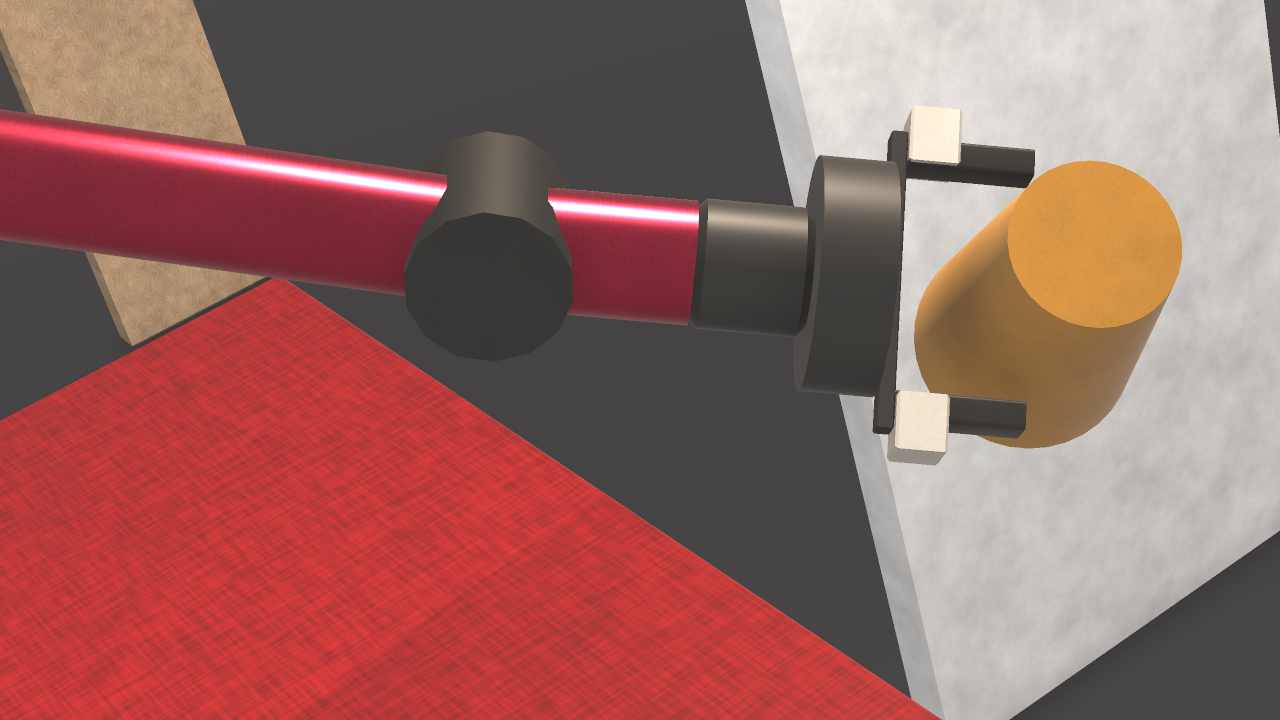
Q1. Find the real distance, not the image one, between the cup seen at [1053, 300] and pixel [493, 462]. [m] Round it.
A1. The distance of the cup seen at [1053, 300] from pixel [493, 462] is about 0.7 m.

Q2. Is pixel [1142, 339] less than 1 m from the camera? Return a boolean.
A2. True

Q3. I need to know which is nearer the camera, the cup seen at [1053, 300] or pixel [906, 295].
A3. In the comparison between the cup seen at [1053, 300] and pixel [906, 295], the closer to the camera is the cup seen at [1053, 300].

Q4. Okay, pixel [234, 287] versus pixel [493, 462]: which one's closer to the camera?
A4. In this photo, of pixel [234, 287] and pixel [493, 462], the one closer to the camera is pixel [493, 462].

